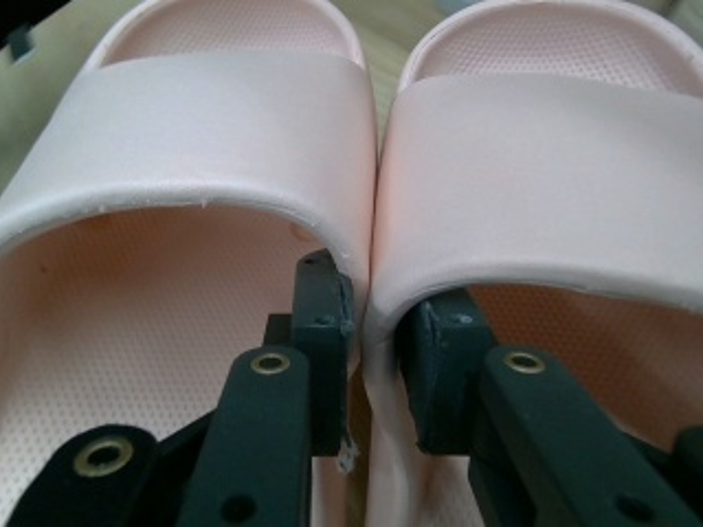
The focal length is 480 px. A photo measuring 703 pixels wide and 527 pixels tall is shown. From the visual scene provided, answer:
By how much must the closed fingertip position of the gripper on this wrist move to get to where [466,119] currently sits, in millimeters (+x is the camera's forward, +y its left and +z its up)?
(3, -24, 43)

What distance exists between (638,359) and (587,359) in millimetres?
13

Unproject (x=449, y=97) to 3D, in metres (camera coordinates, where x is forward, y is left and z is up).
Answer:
(0.129, -0.026, 0.044)

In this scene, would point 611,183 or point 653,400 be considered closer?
point 611,183

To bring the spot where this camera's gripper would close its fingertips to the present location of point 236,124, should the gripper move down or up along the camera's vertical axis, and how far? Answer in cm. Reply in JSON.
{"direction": "up", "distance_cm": 3.8}

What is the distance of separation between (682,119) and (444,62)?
0.079 metres

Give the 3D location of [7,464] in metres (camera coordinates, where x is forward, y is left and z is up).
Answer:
(0.118, 0.089, -0.052)

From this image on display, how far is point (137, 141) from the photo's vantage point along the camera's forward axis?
0.313ft

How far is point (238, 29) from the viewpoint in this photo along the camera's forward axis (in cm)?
17.6

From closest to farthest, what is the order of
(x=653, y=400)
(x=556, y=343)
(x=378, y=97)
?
(x=653, y=400)
(x=556, y=343)
(x=378, y=97)

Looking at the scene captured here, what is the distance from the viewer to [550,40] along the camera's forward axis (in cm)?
16.6

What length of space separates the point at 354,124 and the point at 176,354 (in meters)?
0.096

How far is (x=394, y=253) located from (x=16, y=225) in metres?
0.072

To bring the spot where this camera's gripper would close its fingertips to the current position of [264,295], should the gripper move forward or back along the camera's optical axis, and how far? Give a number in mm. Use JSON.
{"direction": "forward", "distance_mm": 60}

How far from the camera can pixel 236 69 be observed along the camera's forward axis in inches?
4.90

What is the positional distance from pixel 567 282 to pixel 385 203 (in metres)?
0.045

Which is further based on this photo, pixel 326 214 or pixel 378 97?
pixel 378 97

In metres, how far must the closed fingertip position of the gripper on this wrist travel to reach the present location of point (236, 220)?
0.084

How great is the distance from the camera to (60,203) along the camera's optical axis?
86 millimetres

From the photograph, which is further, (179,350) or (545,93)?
(179,350)

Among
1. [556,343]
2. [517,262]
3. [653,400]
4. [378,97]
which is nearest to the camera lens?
[517,262]

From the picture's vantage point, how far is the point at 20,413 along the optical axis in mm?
124

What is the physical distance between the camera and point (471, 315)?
0.079 metres

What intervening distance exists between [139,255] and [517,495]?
0.140 metres

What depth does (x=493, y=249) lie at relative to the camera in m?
0.084

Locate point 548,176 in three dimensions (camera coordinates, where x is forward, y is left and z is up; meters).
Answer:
(0.094, -0.038, 0.017)

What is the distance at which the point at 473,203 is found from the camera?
0.092 m
